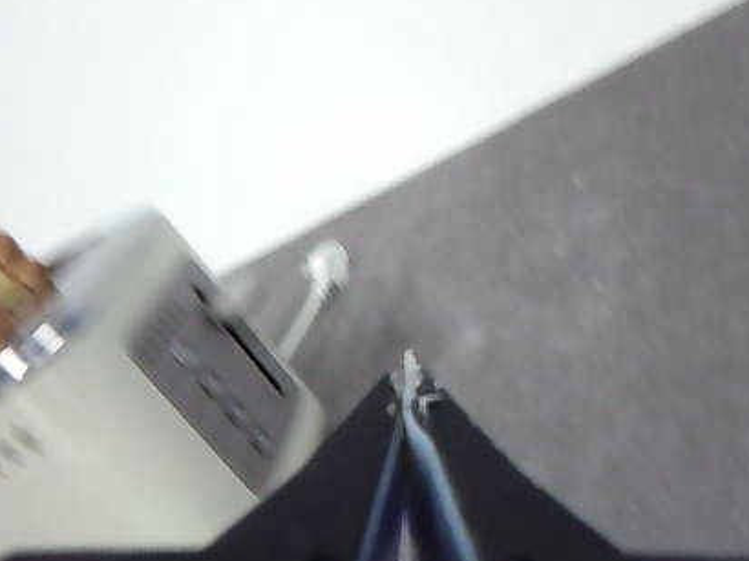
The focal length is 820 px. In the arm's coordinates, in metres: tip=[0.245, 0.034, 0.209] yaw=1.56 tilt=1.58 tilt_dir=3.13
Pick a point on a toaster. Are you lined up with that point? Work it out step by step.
Toaster: at (134, 419)
Spot straight below the gripper: below the picture
Offset right in the picture: about -0.185 m
Offset up in the picture: about 0.219 m
Picture right, in the arm's axes = (cos(yaw), sin(yaw)) = (cos(1.56), sin(1.56)) = (0.011, 1.000)
Picture up, in the arm's axes = (-sin(yaw), cos(yaw)) = (-1.000, 0.011)
Move = offset right * picture right + offset up * picture up = -0.185 * (0.011, 1.000) + 0.219 * (-1.000, 0.011) = (-0.221, -0.183) m
New position = tip + move = (0.245, 0.034) + (-0.221, -0.183) = (0.024, -0.149) m
Length of the move = sqrt((-0.221)^2 + (-0.183)^2) = 0.287 m
Lined up (within 0.02 m)? 0.287 >= 0.02, so no
